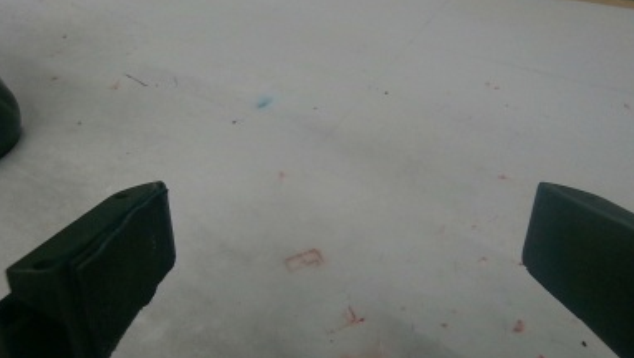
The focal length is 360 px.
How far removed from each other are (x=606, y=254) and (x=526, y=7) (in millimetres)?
323

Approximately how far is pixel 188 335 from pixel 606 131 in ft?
0.743

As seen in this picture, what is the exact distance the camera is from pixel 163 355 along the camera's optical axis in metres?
0.110

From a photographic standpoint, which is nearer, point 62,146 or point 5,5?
point 62,146

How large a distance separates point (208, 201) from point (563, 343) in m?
0.139

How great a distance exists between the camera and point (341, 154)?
176 millimetres

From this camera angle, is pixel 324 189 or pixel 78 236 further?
pixel 324 189

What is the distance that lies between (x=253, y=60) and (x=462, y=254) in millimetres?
179

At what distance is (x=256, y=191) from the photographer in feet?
0.520

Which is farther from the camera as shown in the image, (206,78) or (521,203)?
(206,78)

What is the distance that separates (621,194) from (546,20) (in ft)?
0.654

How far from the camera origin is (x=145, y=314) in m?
0.120

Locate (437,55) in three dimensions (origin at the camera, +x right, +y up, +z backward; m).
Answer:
(0.083, 0.085, -0.249)

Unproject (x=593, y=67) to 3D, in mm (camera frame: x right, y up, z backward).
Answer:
(187, 76, -243)

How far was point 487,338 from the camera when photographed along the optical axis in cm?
11.4

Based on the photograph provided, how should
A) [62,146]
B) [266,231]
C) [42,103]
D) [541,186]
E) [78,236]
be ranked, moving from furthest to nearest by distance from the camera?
[42,103] > [62,146] > [266,231] > [541,186] > [78,236]

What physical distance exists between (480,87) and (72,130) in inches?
9.21

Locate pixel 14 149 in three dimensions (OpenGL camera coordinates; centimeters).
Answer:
(-15.0, 1.4, -17.7)

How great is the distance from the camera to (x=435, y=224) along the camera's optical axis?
0.147 m

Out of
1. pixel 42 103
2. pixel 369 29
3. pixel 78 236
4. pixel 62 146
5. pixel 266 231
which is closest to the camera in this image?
pixel 78 236

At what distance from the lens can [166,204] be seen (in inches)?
3.34

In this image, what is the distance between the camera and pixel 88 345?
0.058 meters

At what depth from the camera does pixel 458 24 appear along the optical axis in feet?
0.939
